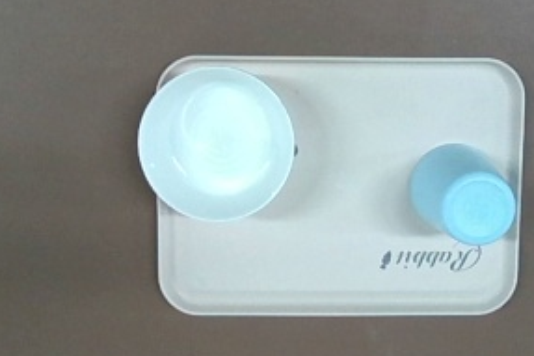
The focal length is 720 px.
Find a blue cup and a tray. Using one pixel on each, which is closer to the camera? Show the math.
Blue cup: at (464, 196), depth: about 52.6 cm
Tray: at (333, 282), depth: about 61.9 cm
Comparison: 52.6 < 61.9
Closer: blue cup
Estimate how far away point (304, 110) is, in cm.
60.4
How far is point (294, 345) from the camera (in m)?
0.625
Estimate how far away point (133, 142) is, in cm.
60.4
